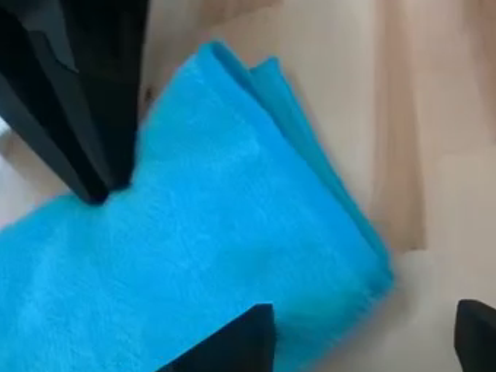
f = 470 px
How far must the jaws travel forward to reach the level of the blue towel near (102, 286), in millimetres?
36 mm.
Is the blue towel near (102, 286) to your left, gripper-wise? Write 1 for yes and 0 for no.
1
